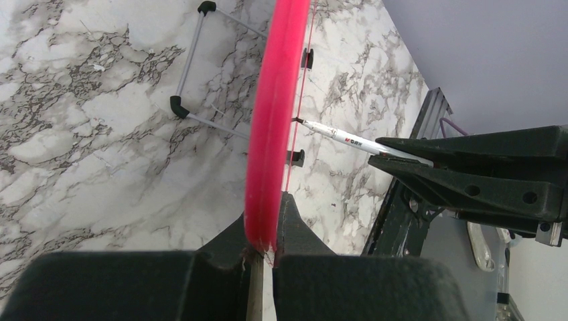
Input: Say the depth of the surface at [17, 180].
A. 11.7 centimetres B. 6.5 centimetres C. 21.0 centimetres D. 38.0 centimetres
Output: C.
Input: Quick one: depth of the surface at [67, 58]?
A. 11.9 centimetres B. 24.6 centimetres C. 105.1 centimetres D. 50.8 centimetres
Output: B.
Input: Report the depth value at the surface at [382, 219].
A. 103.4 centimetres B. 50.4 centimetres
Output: B.
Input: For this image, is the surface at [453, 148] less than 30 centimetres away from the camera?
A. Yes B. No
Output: A.
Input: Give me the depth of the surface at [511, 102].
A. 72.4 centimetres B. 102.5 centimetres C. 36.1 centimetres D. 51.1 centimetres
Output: A.
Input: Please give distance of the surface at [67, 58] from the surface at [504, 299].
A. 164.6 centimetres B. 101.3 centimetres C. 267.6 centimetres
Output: B.
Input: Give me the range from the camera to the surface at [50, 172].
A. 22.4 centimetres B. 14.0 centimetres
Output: A.
